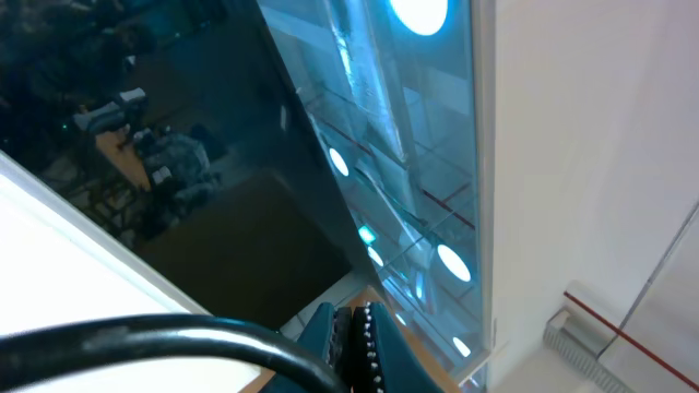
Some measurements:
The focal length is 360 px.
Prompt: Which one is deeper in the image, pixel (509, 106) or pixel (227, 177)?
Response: Pixel (509, 106).

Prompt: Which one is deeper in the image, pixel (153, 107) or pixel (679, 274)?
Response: Pixel (679, 274).

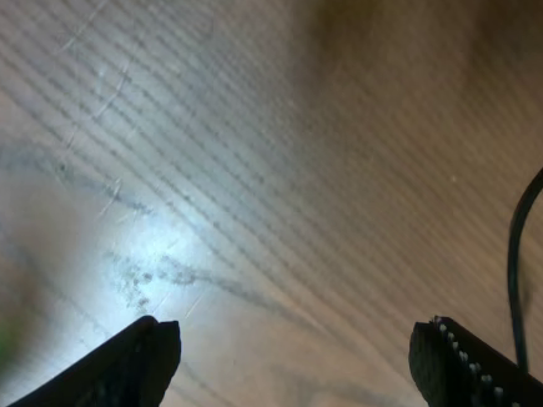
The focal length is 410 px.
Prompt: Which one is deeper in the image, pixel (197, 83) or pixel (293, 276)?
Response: Pixel (293, 276).

